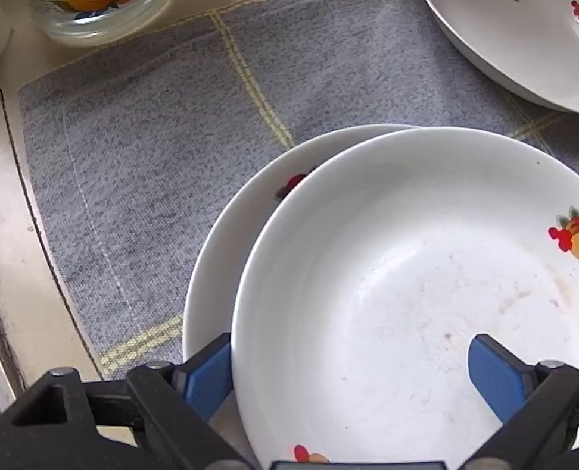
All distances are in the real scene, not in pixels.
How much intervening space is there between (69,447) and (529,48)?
328 mm

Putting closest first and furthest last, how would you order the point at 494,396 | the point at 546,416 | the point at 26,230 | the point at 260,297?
the point at 546,416 → the point at 494,396 → the point at 260,297 → the point at 26,230

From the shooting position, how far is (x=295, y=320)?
0.147 m

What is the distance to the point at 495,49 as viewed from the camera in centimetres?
25.2

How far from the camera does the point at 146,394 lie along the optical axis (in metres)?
0.087

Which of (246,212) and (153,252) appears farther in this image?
(153,252)

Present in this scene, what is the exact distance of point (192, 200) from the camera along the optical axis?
197 mm

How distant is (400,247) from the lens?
0.166m

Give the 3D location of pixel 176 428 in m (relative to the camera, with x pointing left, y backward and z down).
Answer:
(0.022, -0.074, 0.035)

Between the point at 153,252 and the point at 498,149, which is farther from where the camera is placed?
the point at 153,252

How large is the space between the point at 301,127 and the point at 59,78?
13.8cm

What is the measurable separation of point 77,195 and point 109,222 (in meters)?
0.023

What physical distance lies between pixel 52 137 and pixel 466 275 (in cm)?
20.6

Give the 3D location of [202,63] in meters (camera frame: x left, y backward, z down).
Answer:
(0.048, -0.221, -0.090)

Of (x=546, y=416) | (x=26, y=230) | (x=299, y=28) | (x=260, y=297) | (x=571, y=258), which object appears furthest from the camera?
(x=299, y=28)

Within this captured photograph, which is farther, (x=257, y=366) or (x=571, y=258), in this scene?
(x=571, y=258)

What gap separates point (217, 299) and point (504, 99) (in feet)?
0.687

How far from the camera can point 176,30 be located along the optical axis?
0.746 ft

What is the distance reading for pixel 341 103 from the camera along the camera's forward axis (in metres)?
0.223

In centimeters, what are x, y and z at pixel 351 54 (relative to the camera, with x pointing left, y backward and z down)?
(-3.3, -23.6, -10.3)

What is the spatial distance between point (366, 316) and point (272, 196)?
0.056m

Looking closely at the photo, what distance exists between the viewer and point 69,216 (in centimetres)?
18.8

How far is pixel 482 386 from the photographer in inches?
5.00
